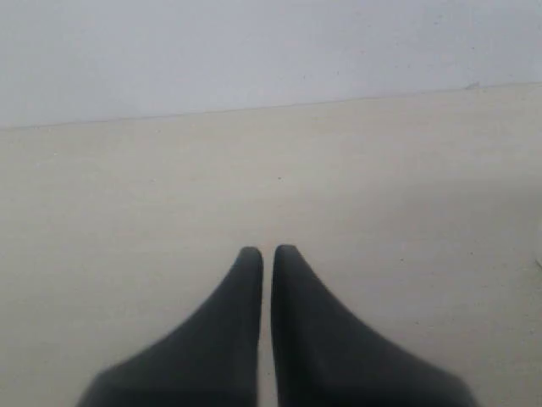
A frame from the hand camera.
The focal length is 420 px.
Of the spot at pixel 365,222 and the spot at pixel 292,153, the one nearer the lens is the spot at pixel 365,222.
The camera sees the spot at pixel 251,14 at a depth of 0.614 meters.
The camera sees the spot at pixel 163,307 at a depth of 0.359 meters.
